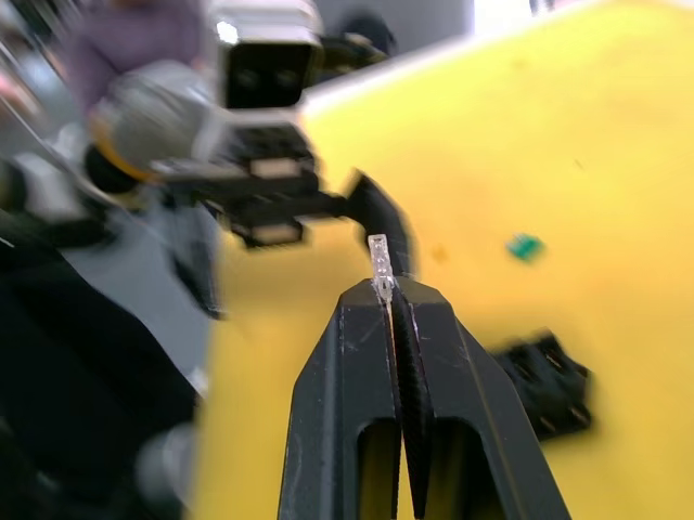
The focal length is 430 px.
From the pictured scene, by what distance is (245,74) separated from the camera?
18.6cm

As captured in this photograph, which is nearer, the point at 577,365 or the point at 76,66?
the point at 577,365

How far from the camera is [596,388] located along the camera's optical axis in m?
0.210

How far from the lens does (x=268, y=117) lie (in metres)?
0.217

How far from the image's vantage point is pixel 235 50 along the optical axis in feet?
0.568

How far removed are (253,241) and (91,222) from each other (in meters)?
0.216

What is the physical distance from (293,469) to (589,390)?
205 mm

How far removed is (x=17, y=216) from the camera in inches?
12.81

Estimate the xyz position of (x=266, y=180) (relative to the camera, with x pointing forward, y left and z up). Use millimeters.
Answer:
(206, 39, 38)

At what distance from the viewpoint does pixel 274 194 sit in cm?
21.2

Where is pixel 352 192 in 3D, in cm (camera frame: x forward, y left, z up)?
(22.3, -0.3, 3.4)

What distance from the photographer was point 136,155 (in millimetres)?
304

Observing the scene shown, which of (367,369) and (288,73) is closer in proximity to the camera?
(367,369)

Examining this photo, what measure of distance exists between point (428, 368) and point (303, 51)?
0.163 m

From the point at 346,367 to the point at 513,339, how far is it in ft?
0.668

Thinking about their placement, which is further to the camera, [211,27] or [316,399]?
[211,27]

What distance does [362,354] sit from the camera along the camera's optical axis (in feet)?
0.215

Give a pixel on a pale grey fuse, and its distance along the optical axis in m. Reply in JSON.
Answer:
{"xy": [378, 258], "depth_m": 0.103}
